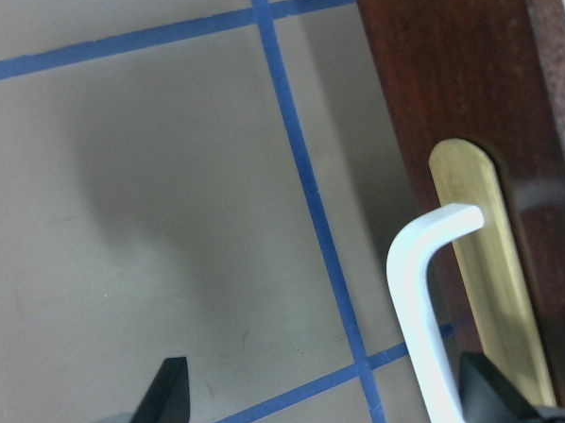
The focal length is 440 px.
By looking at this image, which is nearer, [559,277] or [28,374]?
[559,277]

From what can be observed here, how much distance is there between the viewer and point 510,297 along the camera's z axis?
0.154 metres

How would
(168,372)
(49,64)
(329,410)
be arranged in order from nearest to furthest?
(168,372) < (49,64) < (329,410)

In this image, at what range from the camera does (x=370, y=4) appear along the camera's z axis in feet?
0.595

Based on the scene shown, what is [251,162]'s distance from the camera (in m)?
0.273

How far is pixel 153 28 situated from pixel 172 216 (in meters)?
0.110

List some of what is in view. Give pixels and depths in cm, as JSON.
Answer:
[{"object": "white handle", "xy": [415, 292], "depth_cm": 15.5}]

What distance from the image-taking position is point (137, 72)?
0.253 meters

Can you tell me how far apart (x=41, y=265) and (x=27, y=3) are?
0.473 feet

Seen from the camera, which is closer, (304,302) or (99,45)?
(99,45)

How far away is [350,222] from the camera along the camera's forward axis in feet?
0.961

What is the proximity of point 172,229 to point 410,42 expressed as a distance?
169mm

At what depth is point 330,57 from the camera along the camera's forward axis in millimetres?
281

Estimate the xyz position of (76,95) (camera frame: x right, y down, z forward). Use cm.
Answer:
(-11.6, -6.5, 24.6)

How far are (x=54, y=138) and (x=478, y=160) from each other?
8.57 inches

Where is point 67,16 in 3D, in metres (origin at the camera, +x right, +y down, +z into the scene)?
(-0.119, -0.108, 0.242)

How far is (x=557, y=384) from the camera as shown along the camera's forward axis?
151 mm

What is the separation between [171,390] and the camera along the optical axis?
0.126m
